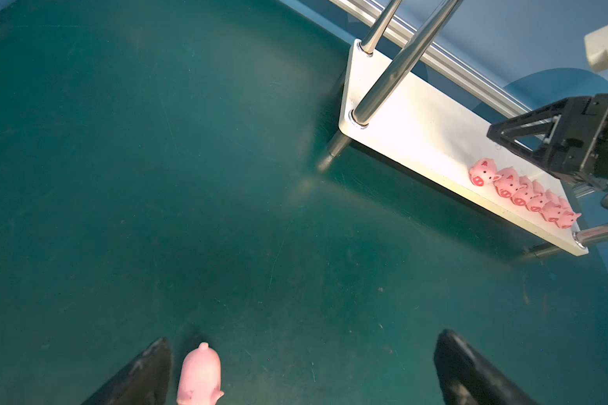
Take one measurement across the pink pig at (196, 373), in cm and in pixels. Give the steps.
Physical size ~ 2.8 cm
Opposite edges: (181, 373), (220, 373)
Size in the image = 220 - 181 = 39 px
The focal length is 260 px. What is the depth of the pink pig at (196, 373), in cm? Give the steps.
Distance from the camera = focal length * physical size / size in the image = 260 * 2.8 / 39 = 18.7 cm
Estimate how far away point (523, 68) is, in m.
0.53
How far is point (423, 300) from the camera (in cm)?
34.2
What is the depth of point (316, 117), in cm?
40.0
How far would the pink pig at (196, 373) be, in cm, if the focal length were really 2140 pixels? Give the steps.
Distance from the camera = focal length * physical size / size in the image = 2140 * 2.8 / 39 = 153.6 cm
